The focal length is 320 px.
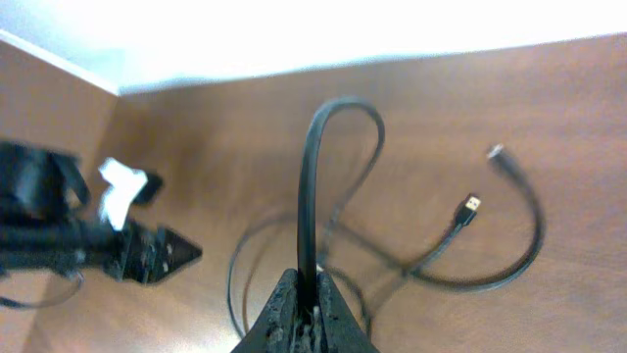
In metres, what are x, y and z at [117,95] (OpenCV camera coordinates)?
(-0.549, -0.226, 0.895)

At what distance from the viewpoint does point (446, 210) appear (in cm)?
35.6

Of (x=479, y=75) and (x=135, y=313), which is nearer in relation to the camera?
(x=479, y=75)

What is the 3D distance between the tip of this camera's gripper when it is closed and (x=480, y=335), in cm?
29.3

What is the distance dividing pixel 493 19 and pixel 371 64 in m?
0.171

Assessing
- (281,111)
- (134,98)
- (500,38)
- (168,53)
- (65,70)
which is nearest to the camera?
(500,38)

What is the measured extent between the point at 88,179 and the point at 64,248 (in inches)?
24.84

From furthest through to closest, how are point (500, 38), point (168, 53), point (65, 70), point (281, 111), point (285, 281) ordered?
point (65, 70) > point (168, 53) > point (281, 111) > point (500, 38) > point (285, 281)

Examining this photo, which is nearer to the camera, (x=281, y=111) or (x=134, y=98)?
(x=281, y=111)

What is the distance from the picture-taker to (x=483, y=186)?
0.342m

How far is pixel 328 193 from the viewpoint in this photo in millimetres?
447

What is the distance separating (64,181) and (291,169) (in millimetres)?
283

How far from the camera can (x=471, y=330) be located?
31.0 centimetres

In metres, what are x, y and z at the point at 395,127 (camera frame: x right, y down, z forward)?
(0.111, -0.062, 0.419)

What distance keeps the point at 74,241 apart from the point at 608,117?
0.547 m

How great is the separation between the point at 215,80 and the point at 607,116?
0.638 m

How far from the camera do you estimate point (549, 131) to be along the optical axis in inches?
12.70

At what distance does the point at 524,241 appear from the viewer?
30.8 cm

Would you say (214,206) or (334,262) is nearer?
(334,262)

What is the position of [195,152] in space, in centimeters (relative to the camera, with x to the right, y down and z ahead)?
(-23.6, -4.7, 65.0)

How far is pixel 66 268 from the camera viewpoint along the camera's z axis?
329 millimetres

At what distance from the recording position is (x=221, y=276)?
511 mm

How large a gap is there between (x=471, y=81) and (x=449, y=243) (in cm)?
19.5

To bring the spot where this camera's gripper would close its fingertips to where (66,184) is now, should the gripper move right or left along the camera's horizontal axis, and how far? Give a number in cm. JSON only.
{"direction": "left", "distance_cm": 25.0}

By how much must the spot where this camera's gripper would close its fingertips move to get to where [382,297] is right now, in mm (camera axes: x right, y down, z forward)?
(83, 106, 271)

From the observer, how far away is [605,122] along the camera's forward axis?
11.79 inches

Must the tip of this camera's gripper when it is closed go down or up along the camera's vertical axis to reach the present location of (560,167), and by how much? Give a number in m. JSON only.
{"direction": "up", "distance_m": 0.043}
